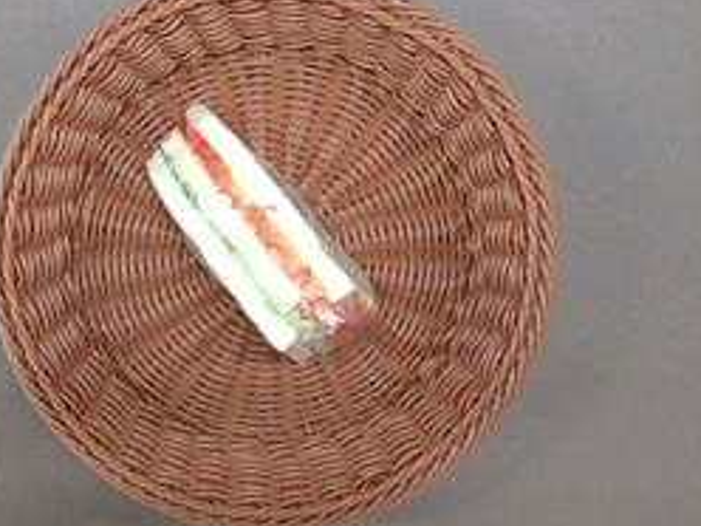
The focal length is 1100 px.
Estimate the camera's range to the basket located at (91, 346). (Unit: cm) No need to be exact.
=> 61 cm.
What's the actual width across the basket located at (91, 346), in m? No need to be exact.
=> 0.29 m.
